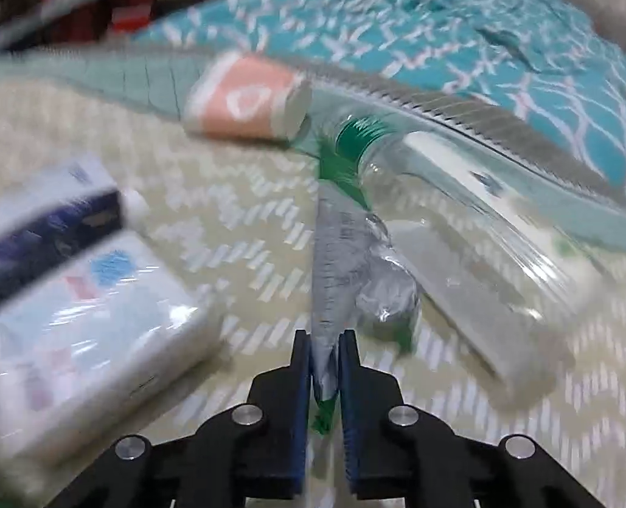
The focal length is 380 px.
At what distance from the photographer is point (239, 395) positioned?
14.1cm

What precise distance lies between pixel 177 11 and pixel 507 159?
172.1 centimetres

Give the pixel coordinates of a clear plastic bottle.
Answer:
(464, 211)

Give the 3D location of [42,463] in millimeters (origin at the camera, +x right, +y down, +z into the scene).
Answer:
(-107, 82, 101)

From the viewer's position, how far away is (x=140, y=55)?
0.38 metres

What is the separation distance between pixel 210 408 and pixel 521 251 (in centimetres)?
13.8

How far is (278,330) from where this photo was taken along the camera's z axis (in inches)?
6.48

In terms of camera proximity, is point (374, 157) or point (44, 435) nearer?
point (44, 435)

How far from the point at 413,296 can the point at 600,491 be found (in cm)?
13.8

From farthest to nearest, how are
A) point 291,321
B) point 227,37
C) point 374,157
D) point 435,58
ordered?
point 435,58 > point 227,37 > point 374,157 > point 291,321

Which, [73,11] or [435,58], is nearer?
[435,58]

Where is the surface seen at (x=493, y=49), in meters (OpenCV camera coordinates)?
(0.391, -0.451, 0.665)

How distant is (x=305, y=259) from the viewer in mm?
195

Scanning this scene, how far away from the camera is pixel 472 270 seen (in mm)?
157

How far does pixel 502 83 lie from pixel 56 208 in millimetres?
597

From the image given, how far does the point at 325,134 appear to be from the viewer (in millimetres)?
237

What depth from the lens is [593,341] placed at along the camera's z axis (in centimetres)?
16.9

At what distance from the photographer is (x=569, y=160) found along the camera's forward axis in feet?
0.99
